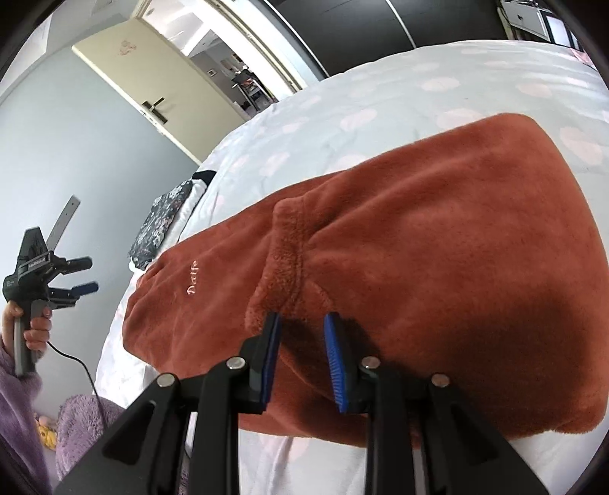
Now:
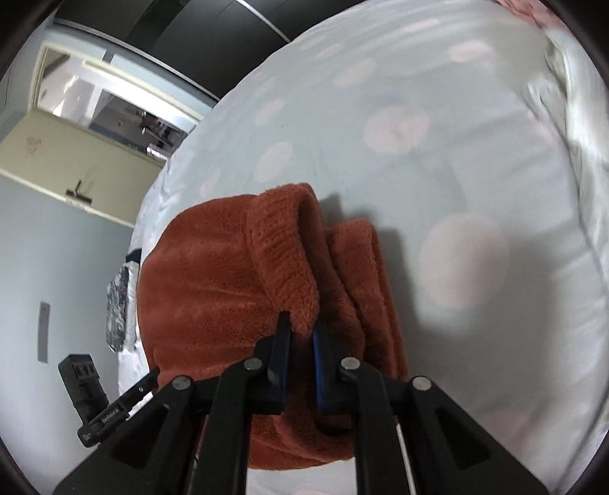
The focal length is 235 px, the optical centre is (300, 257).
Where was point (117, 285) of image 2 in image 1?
[172, 197]
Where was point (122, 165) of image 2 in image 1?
[208, 102]
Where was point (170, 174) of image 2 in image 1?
[272, 117]
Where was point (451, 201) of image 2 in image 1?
out of view
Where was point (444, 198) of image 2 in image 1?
out of view
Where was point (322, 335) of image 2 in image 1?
on the gripper
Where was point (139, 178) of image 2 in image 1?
[220, 121]
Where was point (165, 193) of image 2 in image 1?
[262, 130]
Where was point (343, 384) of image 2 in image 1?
on the gripper
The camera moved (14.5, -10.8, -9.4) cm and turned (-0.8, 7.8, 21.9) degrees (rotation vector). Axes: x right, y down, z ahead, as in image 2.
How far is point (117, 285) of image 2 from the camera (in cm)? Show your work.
Same point in image 1: (172, 197)
Lens distortion: too large to triangulate
Depth ≈ 67.2 cm
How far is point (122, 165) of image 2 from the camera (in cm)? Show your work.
Same point in image 1: (208, 102)
Lens distortion: too large to triangulate
Depth ≈ 154.6 cm
